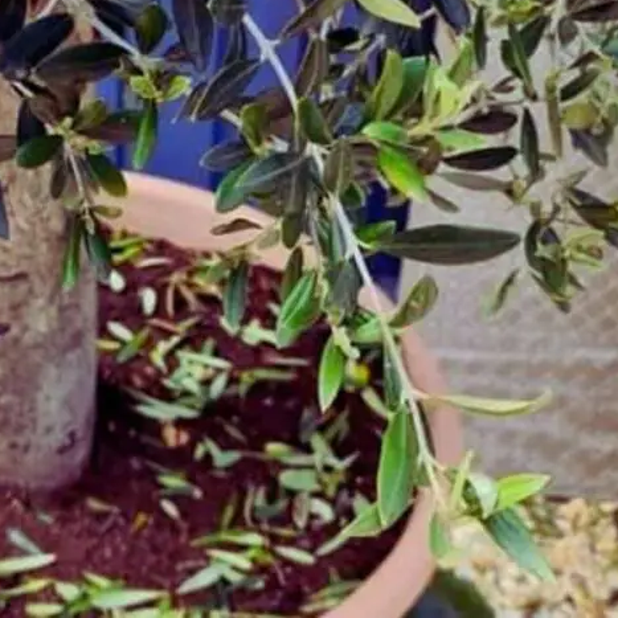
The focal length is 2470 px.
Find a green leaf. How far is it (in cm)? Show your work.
Pixel: (450, 244)
Opposite edges: (376, 245), (520, 242)
Span in pixels = sqrt((520 - 376)^2 + (245 - 242)^2) = 144 px
Physical span ≈ 6.8 cm
Distance from the camera = focal length * physical span / span in pixels = 2470 * 6.8 / 144 = 116.6 cm
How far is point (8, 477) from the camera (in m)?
1.592
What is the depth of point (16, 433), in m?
1.559
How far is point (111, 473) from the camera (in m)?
1.626
